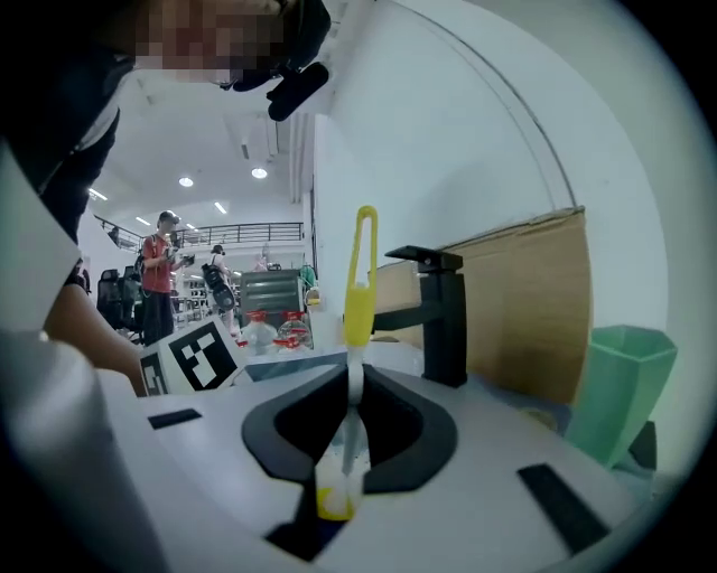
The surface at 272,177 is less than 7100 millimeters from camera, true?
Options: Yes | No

Yes

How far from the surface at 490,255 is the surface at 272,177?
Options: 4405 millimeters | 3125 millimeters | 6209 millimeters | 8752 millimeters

6209 millimeters

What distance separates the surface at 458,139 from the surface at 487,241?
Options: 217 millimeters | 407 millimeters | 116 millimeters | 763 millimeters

217 millimeters

